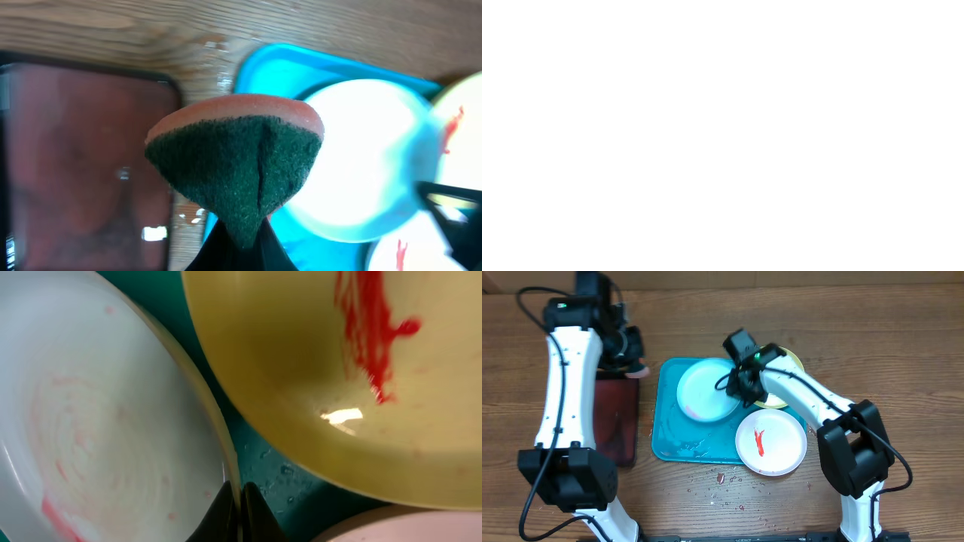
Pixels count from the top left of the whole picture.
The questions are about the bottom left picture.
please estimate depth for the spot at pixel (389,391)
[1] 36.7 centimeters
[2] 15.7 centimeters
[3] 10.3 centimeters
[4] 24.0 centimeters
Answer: 3
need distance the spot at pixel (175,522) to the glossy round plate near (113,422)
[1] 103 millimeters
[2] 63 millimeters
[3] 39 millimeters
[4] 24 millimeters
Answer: 2
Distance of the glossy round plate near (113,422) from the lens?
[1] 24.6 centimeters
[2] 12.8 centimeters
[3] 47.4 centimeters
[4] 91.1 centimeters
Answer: 2
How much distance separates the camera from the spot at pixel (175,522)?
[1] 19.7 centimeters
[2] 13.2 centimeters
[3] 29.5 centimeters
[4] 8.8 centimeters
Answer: 2
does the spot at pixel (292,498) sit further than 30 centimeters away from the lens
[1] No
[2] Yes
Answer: 1
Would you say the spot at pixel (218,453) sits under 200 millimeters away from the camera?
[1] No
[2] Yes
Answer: 2
